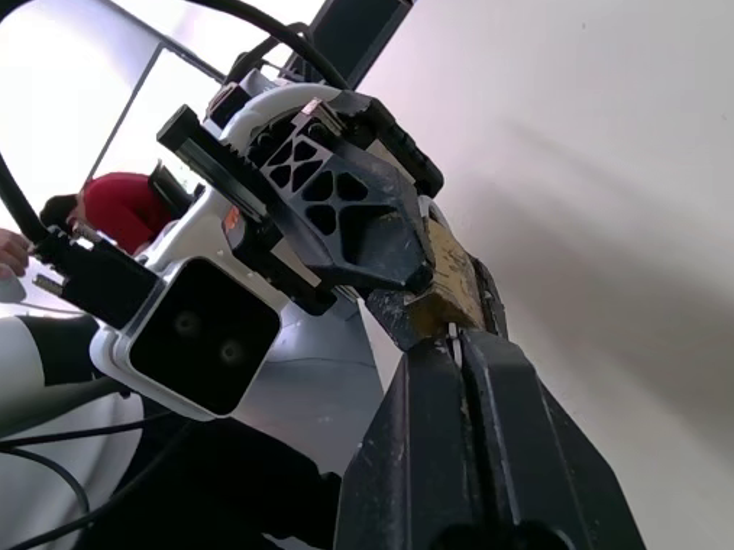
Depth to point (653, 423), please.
roughly 0.186 m
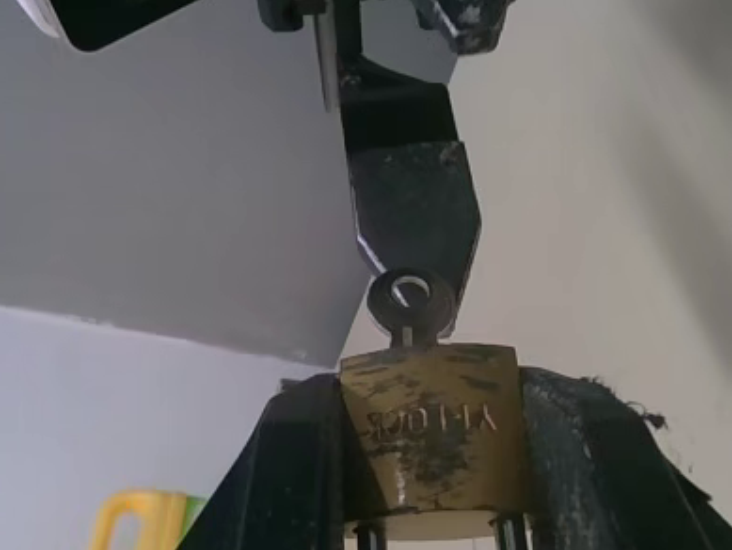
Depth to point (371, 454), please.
roughly 0.089 m
